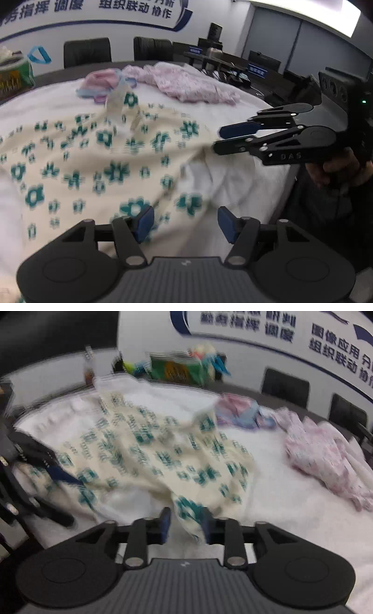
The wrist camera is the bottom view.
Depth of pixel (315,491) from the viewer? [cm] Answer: ~26 cm
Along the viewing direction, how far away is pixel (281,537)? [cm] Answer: ~7 cm
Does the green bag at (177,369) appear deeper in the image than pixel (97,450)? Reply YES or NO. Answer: YES
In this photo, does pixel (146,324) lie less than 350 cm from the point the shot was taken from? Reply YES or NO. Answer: YES
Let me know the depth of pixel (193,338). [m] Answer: ~2.18 m
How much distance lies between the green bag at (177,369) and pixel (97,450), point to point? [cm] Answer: ~62 cm
